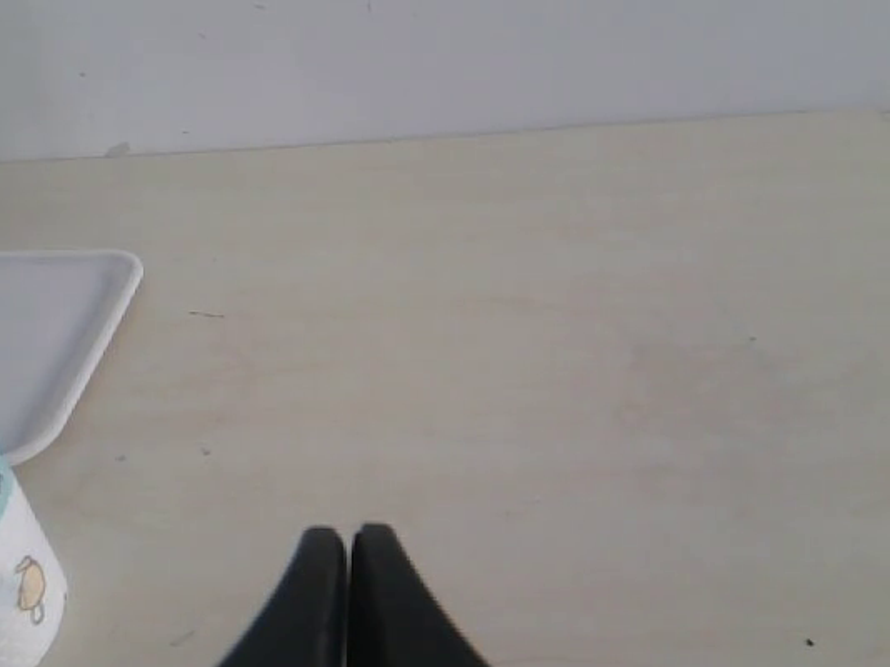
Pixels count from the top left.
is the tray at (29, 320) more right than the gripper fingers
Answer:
no
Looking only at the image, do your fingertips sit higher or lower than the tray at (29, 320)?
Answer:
lower
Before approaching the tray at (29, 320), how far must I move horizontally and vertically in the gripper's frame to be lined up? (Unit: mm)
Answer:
182 millimeters to the left and 70 millimeters down
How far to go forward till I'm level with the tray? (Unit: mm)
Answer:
354 millimeters
